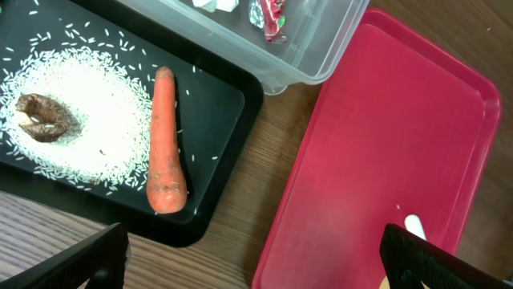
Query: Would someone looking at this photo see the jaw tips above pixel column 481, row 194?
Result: No.
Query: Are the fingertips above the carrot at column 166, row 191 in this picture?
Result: No.
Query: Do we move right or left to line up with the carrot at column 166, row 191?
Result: Relative to my fingers, the carrot at column 166, row 191 is on my left.
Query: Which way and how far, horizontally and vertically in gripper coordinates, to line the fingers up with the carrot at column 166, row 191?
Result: The in-plane displacement from the gripper axis to the carrot at column 166, row 191 amounts to 8.5 cm to the left and 7.5 cm down.
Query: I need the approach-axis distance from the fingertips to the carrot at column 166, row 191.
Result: Projected onto the approach axis, the distance from the fingertips to the carrot at column 166, row 191 comes to 13.0 cm.
